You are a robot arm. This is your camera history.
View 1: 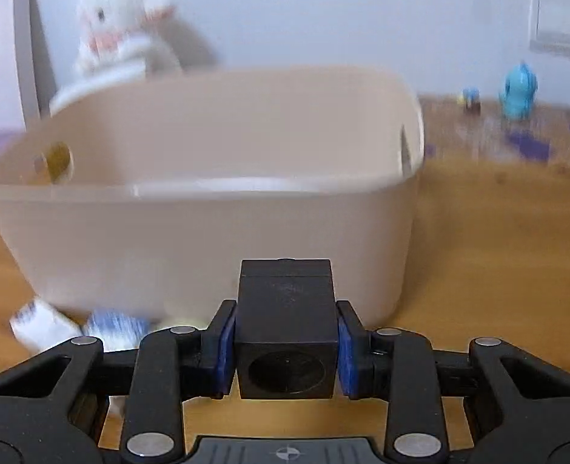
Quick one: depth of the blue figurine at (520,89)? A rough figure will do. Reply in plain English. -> The estimated depth of the blue figurine at (520,89) from the camera is 51 cm.
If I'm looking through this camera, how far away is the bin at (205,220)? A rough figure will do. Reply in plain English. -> The bin at (205,220) is at a depth of 22 cm.
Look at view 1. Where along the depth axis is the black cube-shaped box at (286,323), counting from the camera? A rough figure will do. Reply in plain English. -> Along the camera's viewing axis, the black cube-shaped box at (286,323) is 12 cm out.
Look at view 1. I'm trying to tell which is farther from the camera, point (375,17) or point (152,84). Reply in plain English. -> Checking point (375,17) against point (152,84), the farther from the camera turns out to be point (375,17).
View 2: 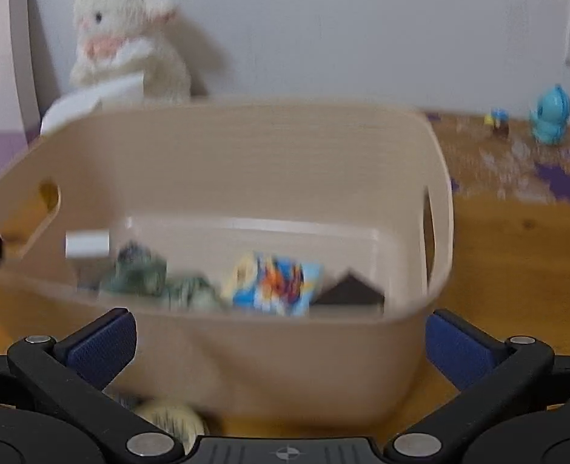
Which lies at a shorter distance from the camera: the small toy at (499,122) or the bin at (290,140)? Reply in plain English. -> Comparing the small toy at (499,122) with the bin at (290,140), the nearer to the camera is the bin.
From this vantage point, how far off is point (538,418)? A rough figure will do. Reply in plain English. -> Looking through the camera, point (538,418) is about 6 cm away.
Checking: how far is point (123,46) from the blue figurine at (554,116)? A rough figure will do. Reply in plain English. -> Measured point to point, point (123,46) and the blue figurine at (554,116) are 53 cm apart.
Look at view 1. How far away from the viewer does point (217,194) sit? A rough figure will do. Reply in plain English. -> The z-distance from the camera to point (217,194) is 21 cm.
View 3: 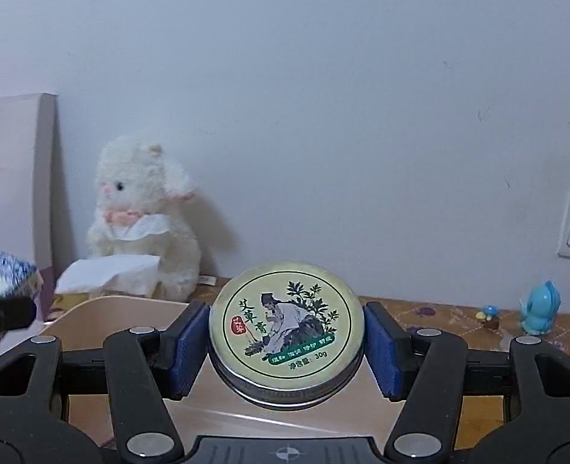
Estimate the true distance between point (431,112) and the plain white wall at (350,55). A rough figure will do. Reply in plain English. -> The actual distance between point (431,112) and the plain white wall at (350,55) is close to 12 cm.
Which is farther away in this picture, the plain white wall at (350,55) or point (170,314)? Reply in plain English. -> Between the plain white wall at (350,55) and point (170,314), the one lying at greater depth is the plain white wall at (350,55).
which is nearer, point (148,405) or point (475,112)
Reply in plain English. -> Of point (148,405) and point (475,112), the camera is closer to point (148,405).
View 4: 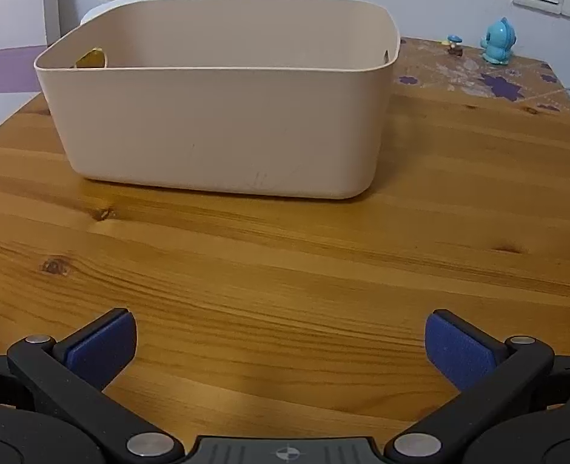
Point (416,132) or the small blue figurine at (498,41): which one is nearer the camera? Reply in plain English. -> In this photo, of point (416,132) and the small blue figurine at (498,41), the one closer to the camera is point (416,132).
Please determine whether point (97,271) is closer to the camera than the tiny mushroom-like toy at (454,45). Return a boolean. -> true
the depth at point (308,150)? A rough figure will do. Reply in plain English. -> In this image, the depth of point (308,150) is roughly 32 cm.
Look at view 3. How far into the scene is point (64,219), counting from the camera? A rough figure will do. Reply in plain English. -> The distance between the camera and point (64,219) comes out to 75 cm.
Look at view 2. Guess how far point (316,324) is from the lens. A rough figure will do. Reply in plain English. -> Point (316,324) sits 17 cm from the camera.
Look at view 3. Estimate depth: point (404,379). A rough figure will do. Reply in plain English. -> By my estimate, point (404,379) is 10 cm from the camera.
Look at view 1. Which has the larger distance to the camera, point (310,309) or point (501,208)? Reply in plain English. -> Comparing point (310,309) with point (501,208), the object at greater depth is point (501,208).
